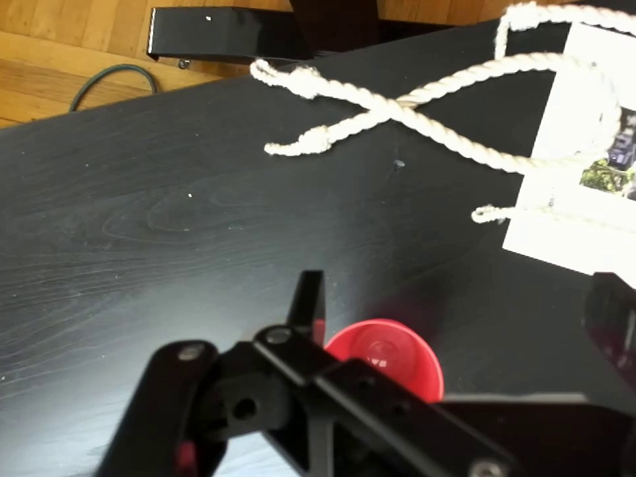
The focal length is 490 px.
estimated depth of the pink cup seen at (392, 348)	0.36 m
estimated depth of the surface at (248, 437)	0.38 m
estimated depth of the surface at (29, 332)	0.42 m
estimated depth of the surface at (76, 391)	0.41 m
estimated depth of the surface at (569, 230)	0.34 m
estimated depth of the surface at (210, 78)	0.93 m
